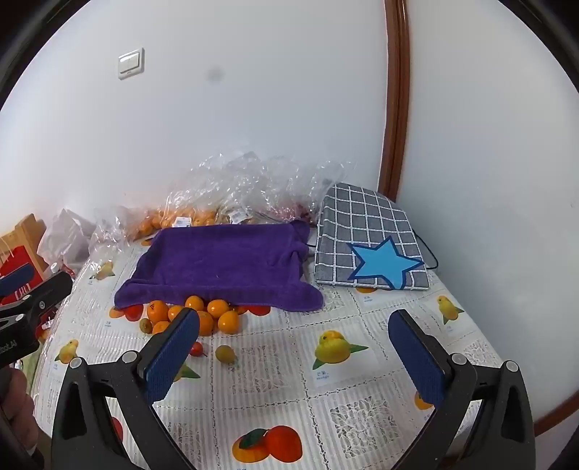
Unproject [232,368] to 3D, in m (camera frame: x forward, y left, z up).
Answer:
(0.268, 0.084, -0.169)

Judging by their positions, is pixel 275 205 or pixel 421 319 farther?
pixel 275 205

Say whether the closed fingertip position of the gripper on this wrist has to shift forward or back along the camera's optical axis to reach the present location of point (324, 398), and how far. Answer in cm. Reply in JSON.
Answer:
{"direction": "forward", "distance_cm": 10.5}

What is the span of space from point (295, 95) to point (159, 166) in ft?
1.472

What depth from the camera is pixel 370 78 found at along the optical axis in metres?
0.517

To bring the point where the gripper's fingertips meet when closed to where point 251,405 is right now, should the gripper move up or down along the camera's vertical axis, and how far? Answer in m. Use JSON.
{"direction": "down", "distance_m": 0.164}

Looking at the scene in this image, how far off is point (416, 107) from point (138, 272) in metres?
0.831

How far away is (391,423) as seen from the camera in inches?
7.64

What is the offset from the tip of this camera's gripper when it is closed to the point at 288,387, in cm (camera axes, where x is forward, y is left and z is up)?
(12.0, 0.7, -14.7)

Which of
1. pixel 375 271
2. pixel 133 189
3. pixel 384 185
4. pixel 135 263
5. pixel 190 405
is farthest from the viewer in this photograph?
pixel 384 185

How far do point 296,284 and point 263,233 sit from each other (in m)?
0.197

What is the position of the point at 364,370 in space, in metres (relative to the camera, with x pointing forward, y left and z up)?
(0.266, -0.099, -0.173)

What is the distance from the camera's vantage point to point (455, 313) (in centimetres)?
33.0

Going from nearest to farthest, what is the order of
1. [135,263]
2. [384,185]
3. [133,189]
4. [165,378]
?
[165,378] < [135,263] < [133,189] < [384,185]

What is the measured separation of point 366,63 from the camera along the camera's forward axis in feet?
1.588

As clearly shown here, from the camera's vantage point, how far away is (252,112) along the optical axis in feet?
1.751

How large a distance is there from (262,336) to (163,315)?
16.8cm

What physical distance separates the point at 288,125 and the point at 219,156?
0.218m

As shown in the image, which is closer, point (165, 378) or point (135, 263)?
point (165, 378)

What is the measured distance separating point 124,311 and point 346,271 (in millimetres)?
438

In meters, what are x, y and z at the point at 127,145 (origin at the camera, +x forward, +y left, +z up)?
(0.485, 0.504, 0.304)

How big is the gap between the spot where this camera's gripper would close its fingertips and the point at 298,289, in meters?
0.225

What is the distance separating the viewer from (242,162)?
58.7 centimetres

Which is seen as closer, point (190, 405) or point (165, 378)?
point (165, 378)

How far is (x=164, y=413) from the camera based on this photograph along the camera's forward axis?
0.193 meters

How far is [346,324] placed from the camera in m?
0.337

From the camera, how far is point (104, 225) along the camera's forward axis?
1.448 feet
